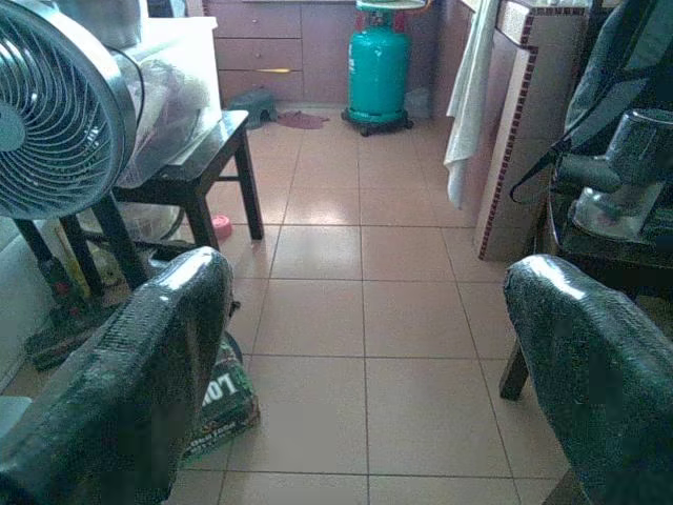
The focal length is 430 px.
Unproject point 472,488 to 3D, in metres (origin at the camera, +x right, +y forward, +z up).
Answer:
(0.248, 0.784, -0.440)

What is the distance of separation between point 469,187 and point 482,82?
13.13 inches

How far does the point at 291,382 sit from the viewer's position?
0.953 meters

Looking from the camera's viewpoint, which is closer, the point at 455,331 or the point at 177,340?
the point at 177,340

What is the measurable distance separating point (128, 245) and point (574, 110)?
85.8 centimetres

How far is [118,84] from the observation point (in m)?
0.491

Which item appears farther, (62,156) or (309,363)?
(309,363)

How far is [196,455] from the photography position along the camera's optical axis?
82.4cm

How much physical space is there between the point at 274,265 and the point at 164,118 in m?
0.536

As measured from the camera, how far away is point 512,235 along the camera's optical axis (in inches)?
46.68

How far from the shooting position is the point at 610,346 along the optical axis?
2.57 inches

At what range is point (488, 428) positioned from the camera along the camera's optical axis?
33.99 inches

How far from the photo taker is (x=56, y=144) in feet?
1.589

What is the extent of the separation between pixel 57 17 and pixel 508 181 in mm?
981

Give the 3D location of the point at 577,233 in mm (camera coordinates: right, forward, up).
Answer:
(393, 696, 27)

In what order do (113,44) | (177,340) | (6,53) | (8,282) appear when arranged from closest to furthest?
1. (177,340)
2. (6,53)
3. (113,44)
4. (8,282)

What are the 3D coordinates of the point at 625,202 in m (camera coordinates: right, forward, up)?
(0.445, 0.658, 0.073)

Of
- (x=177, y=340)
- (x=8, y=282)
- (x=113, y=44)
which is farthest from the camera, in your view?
(x=8, y=282)

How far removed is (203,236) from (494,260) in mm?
820

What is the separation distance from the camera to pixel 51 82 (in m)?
0.458

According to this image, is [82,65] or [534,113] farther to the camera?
[534,113]

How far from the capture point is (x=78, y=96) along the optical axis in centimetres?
46.7
